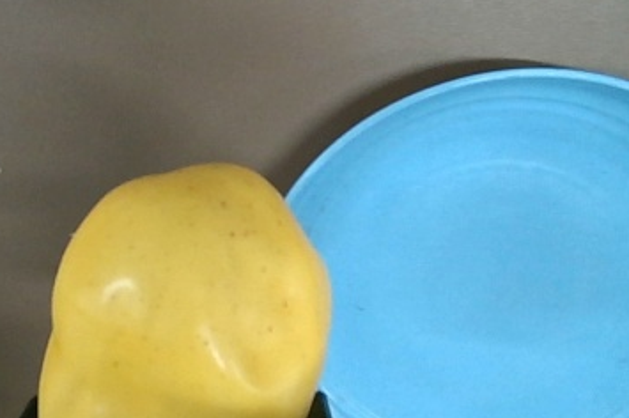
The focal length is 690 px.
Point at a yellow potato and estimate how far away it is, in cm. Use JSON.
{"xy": [185, 358], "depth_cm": 12.0}
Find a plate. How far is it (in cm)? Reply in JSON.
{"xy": [550, 245], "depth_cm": 26.6}
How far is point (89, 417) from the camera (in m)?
0.126
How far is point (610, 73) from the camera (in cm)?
24.9
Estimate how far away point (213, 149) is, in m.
0.278
